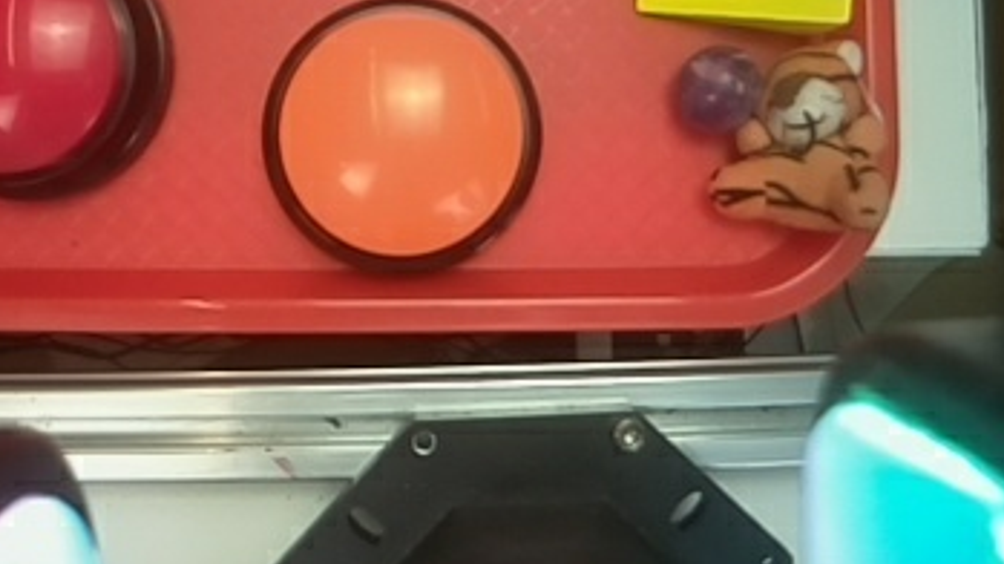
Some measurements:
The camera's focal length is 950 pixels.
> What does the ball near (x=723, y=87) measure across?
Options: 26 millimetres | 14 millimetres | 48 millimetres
26 millimetres
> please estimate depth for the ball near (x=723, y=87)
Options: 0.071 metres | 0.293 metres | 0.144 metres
0.293 metres
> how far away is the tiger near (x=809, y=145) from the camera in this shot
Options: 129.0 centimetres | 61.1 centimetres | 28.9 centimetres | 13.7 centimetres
28.9 centimetres
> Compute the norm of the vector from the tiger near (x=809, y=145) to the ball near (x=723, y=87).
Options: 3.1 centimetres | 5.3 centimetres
3.1 centimetres
